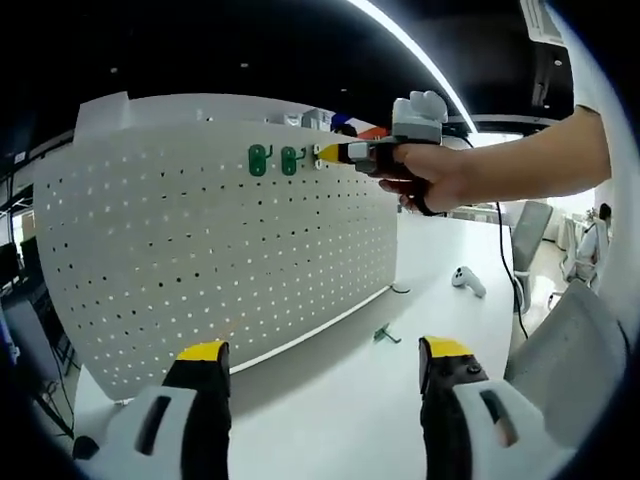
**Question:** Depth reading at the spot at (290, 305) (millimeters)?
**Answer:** 343

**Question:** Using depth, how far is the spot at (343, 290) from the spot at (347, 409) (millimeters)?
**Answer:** 246

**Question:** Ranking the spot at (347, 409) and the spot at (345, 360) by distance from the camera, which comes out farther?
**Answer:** spot at (345, 360)

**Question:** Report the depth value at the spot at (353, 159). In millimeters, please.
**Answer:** 266

